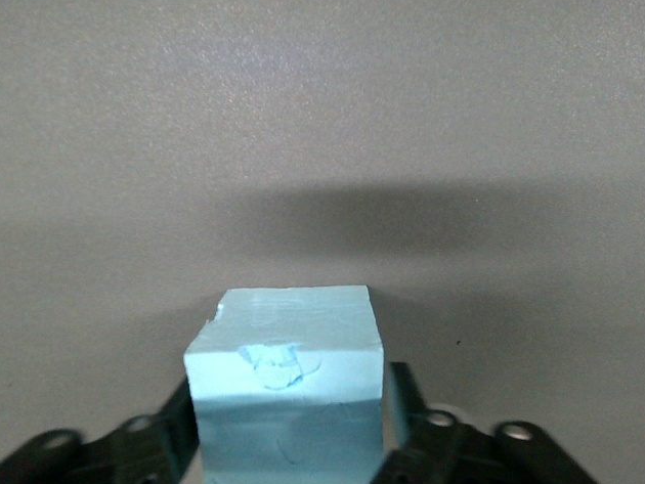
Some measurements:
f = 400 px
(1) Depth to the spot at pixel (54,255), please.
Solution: 0.17 m
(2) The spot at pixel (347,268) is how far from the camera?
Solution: 0.17 m
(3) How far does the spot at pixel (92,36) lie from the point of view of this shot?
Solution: 0.15 m
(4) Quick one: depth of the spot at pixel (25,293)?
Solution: 0.17 m
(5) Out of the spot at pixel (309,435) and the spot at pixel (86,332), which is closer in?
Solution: The spot at pixel (309,435)
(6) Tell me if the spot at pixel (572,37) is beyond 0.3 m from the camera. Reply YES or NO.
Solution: NO
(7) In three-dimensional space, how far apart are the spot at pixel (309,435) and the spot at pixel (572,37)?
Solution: 0.17 m
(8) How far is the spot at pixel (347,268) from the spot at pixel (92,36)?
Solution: 0.13 m
